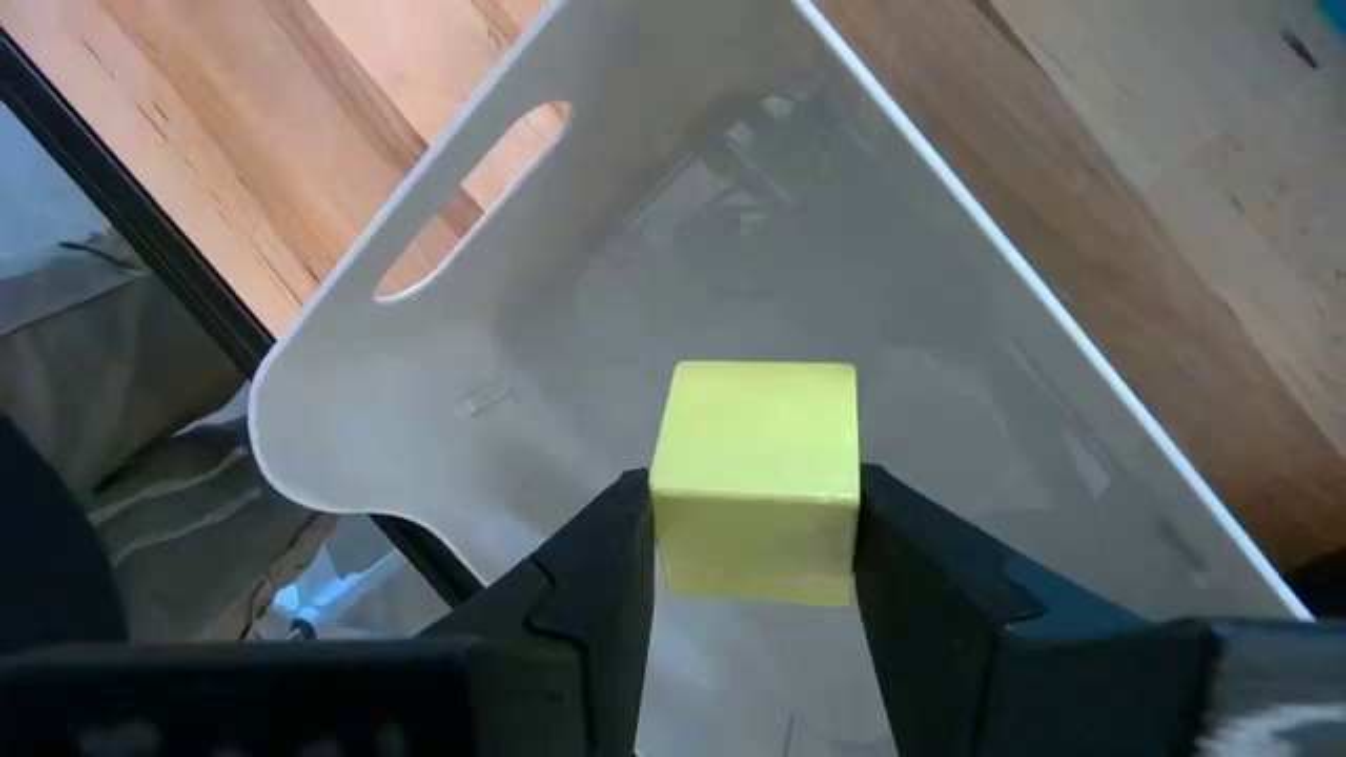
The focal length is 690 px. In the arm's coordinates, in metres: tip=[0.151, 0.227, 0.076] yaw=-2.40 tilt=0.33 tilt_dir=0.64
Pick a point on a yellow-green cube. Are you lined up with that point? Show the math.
Yellow-green cube: pixel (758, 482)
Spot straight below the gripper: (753, 497)
Error right in the picture ~ 0.002 m
Error up in the picture ~ 0.009 m
Picture right, in the arm's axes = (cos(yaw), sin(yaw)) = (cos(-2.40), sin(-2.40)) = (-0.737, -0.675)
Picture up, in the arm's axes = (-sin(yaw), cos(yaw)) = (0.675, -0.737)
Move = error right * picture right + error up * picture up = 0.002 * (-0.737, -0.675) + 0.009 * (0.675, -0.737) = (0.005, -0.008) m
New position = tip + move = (0.151, 0.227) + (0.005, -0.008) = (0.156, 0.219) m
Length of the move = sqrt(0.005**2 + (-0.008)**2) = 0.009 m
Lined up (within 0.02 m)? 0.009 < 0.02, so yes
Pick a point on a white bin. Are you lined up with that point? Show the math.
White bin: pixel (524, 232)
Spot straight below the gripper: (753, 497)
Error right in the picture ~ -0.093 m
Error up in the picture ~ 0.029 m
Picture right, in the arm's axes = (cos(yaw), sin(yaw)) = (cos(-2.40), sin(-2.40)) = (-0.737, -0.675)
Picture up, in the arm's axes = (-sin(yaw), cos(yaw)) = (0.675, -0.737)
Move = error right * picture right + error up * picture up = -0.093 * (-0.737, -0.675) + 0.029 * (0.675, -0.737) = (0.088, 0.041) m
New position = tip + move = (0.151, 0.227) + (0.088, 0.041) = (0.239, 0.268) m
Length of the move = sqrt(0.088**2 + 0.041**2) = 0.097 m
Lined up (within 0.02 m)? 0.097 >= 0.02, so no
